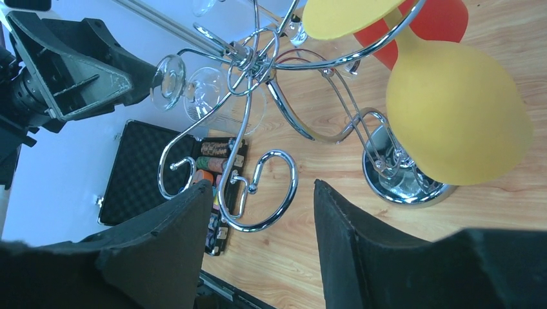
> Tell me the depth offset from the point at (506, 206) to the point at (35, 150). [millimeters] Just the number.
342
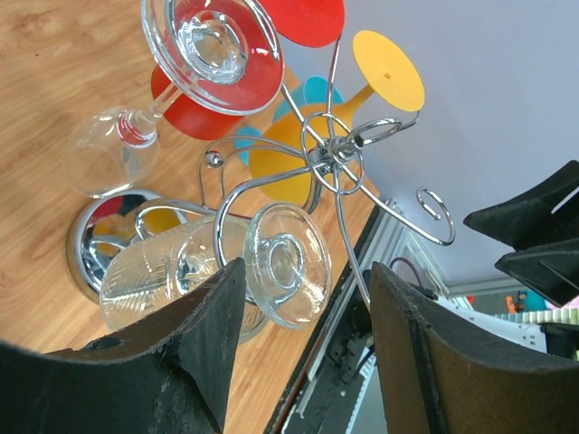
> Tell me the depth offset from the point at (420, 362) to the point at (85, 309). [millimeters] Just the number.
346
